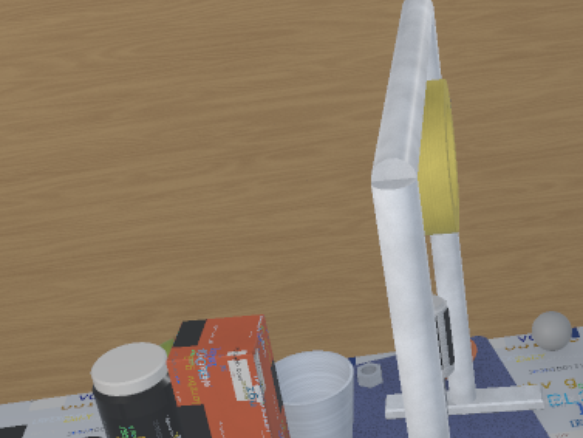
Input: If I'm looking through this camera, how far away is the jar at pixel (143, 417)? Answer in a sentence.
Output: From the lens, the jar at pixel (143, 417) is about 102 cm away.
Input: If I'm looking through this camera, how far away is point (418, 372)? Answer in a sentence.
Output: From the lens, point (418, 372) is about 67 cm away.
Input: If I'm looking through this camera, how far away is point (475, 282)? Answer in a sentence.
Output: From the lens, point (475, 282) is about 153 cm away.
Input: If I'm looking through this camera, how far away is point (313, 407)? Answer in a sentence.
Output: From the lens, point (313, 407) is about 101 cm away.
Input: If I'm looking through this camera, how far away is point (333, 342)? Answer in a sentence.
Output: From the lens, point (333, 342) is about 158 cm away.
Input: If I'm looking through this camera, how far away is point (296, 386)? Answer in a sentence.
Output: From the lens, point (296, 386) is about 109 cm away.
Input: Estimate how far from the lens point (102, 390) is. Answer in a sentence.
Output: The range from the camera to point (102, 390) is 102 cm.
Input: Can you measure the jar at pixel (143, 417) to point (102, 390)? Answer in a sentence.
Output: In the real scene, the jar at pixel (143, 417) and point (102, 390) are separated by 4 cm, point to point.
